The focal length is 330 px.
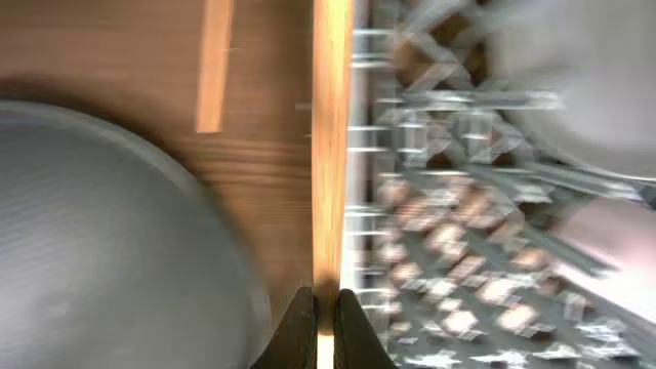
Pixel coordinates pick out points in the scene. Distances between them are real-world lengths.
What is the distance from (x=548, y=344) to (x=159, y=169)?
1.248 ft

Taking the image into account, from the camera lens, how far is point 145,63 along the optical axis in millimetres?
253

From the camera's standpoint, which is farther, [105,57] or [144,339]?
[144,339]

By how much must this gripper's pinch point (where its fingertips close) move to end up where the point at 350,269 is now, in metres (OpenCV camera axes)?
(0.021, 0.037, 0.186)

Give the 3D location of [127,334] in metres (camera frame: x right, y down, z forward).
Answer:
(-0.179, 0.137, 0.298)

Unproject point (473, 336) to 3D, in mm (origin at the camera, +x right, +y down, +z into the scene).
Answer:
(136, 141, 304)

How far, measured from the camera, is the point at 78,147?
260 mm

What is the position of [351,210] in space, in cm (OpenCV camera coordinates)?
(2.1, 2.2, 26.5)

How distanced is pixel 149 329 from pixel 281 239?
148 millimetres

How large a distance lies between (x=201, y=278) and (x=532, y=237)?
28.0 centimetres

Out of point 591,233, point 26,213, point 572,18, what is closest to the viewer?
point 572,18

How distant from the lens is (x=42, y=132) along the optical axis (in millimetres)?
256

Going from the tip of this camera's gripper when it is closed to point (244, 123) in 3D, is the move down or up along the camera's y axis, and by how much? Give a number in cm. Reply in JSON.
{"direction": "up", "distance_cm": 8.3}

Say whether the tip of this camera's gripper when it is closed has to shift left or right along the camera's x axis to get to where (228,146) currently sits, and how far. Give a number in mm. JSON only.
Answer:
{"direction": "left", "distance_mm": 78}

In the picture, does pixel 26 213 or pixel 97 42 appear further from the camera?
pixel 26 213

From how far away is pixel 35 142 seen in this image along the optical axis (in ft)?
0.846

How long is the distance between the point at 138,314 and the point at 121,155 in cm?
14.3

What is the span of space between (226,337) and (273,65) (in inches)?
9.54

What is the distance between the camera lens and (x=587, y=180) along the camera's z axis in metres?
0.213

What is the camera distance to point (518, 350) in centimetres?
30.4

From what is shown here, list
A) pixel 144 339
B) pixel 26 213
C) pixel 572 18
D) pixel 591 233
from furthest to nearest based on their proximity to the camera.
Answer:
pixel 144 339, pixel 26 213, pixel 591 233, pixel 572 18

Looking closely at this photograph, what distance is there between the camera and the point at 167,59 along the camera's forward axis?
25.3 centimetres

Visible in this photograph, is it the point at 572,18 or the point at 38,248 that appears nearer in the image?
the point at 572,18

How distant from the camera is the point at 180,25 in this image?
24.9cm

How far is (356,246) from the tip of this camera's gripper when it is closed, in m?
0.186

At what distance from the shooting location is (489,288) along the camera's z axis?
29.9 centimetres

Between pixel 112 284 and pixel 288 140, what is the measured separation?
7.83 inches
